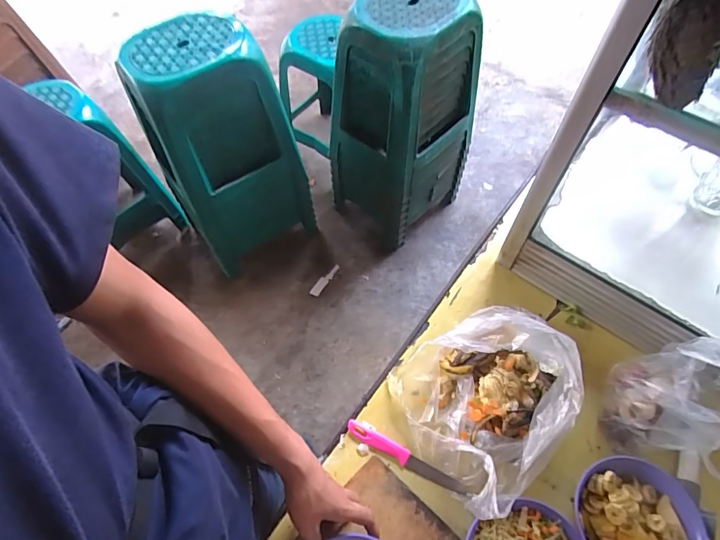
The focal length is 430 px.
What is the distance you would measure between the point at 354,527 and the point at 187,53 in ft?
3.95

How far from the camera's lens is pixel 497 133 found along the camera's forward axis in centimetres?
234.0

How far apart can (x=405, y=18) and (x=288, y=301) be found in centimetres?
101.1

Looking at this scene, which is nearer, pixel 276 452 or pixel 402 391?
pixel 276 452

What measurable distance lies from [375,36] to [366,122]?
0.29 metres

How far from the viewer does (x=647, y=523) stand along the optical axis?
531mm

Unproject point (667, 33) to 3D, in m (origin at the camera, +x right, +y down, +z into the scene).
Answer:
(0.283, -0.217, 0.415)

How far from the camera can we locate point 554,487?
22.95 inches

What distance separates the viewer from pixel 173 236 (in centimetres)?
188.9

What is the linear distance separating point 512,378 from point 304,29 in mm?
1628

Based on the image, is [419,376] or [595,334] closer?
[419,376]

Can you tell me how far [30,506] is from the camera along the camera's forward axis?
0.678 feet

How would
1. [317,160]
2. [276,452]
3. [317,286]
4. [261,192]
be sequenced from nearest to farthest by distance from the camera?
[276,452] → [261,192] → [317,286] → [317,160]

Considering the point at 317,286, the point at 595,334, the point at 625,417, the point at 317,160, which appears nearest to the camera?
the point at 625,417

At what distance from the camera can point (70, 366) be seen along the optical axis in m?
0.25

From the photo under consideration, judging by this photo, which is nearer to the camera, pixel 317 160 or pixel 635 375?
pixel 635 375

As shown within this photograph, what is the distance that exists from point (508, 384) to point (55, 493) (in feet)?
1.70

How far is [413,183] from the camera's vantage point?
149.4 centimetres

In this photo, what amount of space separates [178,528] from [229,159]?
45.27 inches

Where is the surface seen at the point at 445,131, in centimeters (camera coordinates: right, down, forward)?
(28.4, -45.5, 146.5)

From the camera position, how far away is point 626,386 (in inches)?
24.89

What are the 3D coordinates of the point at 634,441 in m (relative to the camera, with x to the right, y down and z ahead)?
(0.377, 0.236, 0.586)

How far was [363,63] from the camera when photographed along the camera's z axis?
1.24m
